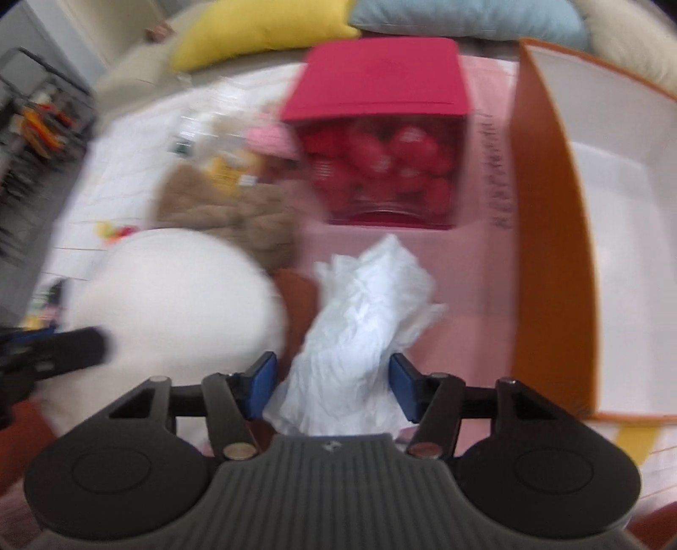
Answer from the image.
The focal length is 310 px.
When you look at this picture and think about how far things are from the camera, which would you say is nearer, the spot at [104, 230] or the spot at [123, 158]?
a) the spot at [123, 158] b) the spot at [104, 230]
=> b) the spot at [104, 230]
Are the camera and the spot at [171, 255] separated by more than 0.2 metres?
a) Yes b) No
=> b) No
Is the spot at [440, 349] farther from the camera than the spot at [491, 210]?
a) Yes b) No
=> b) No
